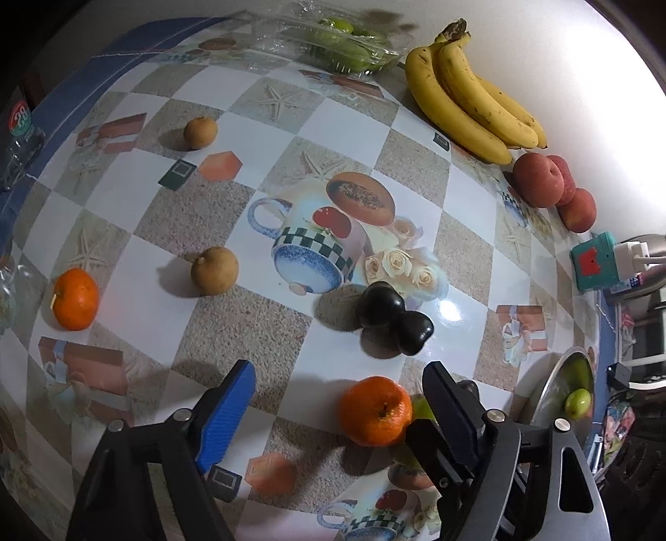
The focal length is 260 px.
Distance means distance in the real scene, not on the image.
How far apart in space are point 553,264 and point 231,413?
1.214ft

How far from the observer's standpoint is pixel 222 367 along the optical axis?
0.129 m

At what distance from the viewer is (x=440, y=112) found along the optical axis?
0.204m

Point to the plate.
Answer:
(545, 395)

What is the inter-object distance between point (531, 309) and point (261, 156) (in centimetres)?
28.8

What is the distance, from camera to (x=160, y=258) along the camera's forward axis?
0.129 meters

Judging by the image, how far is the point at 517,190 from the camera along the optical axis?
0.820 feet

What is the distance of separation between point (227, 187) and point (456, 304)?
7.26 inches

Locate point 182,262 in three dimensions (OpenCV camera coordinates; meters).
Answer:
(-0.093, -0.018, 0.133)

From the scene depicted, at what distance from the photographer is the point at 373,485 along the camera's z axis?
13.6 centimetres

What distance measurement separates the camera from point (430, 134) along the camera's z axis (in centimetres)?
21.5

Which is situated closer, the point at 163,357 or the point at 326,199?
the point at 163,357

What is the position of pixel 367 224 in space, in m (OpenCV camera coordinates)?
(0.021, -0.048, 0.172)

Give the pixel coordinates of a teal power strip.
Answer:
(595, 259)

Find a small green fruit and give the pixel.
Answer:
(577, 403)

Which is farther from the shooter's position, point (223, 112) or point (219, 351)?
point (223, 112)

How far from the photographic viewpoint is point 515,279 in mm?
210

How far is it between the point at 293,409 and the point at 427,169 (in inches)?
8.57

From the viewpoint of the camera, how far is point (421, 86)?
0.193 m

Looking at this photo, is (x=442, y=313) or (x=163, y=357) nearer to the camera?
(x=163, y=357)
